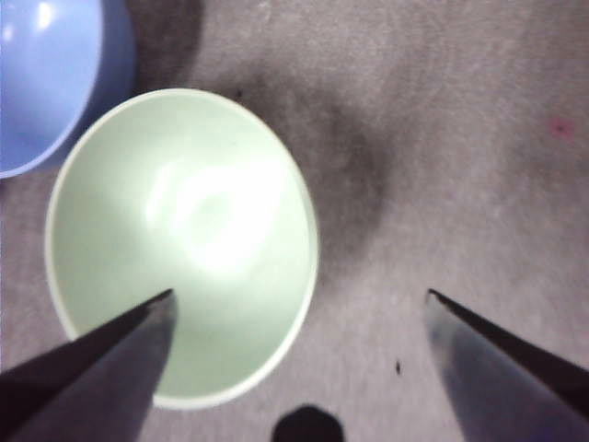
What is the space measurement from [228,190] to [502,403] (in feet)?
0.633

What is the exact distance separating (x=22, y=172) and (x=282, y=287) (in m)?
0.146

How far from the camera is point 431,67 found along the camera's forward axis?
20.2 centimetres

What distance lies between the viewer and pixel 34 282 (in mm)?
281

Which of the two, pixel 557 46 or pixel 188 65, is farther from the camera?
pixel 188 65

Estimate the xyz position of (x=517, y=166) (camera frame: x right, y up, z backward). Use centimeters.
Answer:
(9.9, 2.5, -19.1)

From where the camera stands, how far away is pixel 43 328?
0.279 meters

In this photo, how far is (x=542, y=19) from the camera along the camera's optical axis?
187 mm

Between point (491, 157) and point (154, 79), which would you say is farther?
point (154, 79)

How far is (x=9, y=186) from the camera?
0.945ft

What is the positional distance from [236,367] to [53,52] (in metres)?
0.236

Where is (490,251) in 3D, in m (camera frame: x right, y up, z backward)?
(0.088, -0.015, -0.195)

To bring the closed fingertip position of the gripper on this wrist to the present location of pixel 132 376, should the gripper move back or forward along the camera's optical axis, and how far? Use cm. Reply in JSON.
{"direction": "back", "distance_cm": 5.2}

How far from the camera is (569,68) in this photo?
0.184 m

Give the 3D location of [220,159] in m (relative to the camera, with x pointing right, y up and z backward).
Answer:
(-0.044, 0.032, -0.224)

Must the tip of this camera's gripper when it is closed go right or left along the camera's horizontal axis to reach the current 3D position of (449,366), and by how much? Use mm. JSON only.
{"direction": "right", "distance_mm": 31}

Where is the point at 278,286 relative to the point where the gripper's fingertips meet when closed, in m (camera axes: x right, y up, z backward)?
(-0.011, -0.007, -0.068)

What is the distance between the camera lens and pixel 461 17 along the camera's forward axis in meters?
0.197

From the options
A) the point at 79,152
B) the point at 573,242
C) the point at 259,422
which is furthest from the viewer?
the point at 259,422

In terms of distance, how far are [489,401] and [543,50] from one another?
183mm

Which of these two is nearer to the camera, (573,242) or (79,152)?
(573,242)

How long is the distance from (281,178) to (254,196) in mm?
27

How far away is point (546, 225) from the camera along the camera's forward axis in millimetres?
188

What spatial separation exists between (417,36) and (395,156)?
5.9 centimetres

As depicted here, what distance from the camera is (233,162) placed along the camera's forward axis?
0.222 metres

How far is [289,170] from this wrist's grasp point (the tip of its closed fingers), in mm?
57

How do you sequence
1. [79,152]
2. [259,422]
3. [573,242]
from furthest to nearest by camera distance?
[259,422]
[79,152]
[573,242]
